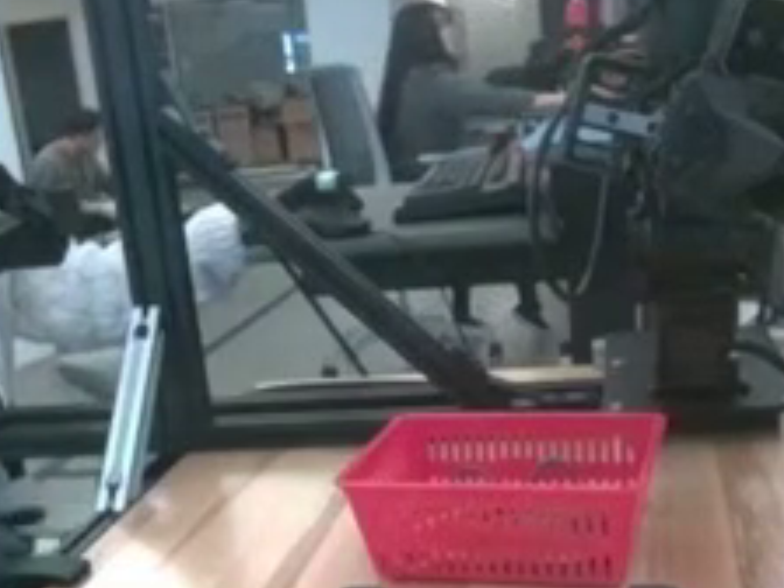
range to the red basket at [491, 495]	54 cm
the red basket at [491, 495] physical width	14 cm
